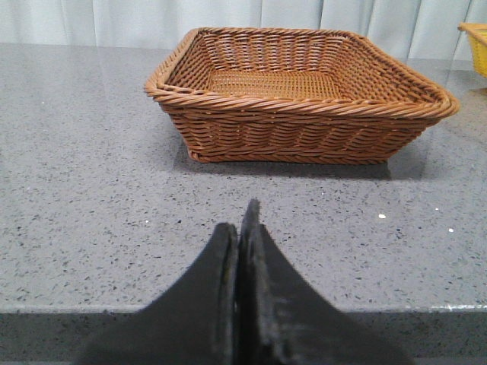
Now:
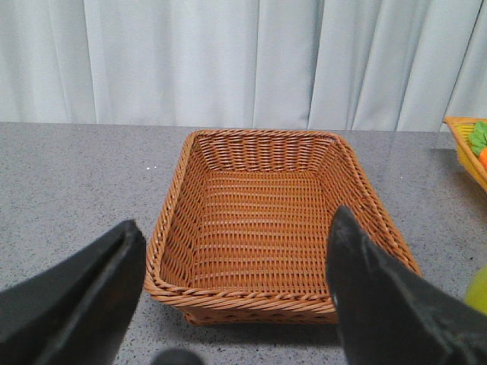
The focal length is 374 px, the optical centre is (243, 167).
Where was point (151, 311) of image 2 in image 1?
[154, 153]
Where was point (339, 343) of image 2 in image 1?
[360, 177]
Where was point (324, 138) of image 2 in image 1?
[336, 35]
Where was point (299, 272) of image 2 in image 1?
hidden
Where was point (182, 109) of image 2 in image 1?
[185, 29]
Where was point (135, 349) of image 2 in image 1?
[136, 175]
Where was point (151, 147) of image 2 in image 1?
[153, 61]
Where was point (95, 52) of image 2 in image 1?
out of view
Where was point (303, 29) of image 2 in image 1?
out of view
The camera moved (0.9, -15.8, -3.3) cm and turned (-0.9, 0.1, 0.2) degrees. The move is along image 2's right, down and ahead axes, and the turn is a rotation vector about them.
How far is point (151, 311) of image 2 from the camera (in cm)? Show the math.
Match in image 1: (154, 153)
Lens distortion: small
Corrected for the turn = (154, 153) rotated by (0.9, -0.1, -0.2) degrees = (153, 147)
Disparity in y = 147 - 311 = -164 px
Pixels from centre = 147 - 167 = -20 px
Depth = (focal length * move down - pixels from centre * move ahead) / disparity = (374 * (-15.8) - (-20) * (-3.3)) / (-164) = (-5909.2 - 66) / (-164) = -5975.2 / (-164) = 36.4 cm
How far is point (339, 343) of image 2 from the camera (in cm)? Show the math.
Match in image 1: (360, 177)
Lens distortion: small
Corrected for the turn = (360, 177) rotated by (0.9, -0.1, -0.2) degrees = (359, 171)
Disparity in y = 171 - 343 = -172 px
Pixels from centre = 171 - 167 = 4 px
Depth = (focal length * move down - pixels from centre * move ahead) / disparity = (374 * (-15.8) - 4 * (-3.3)) / (-172) = (-5909.2 - (-13.2)) / (-172) = -5896 / (-172) = 34.3 cm
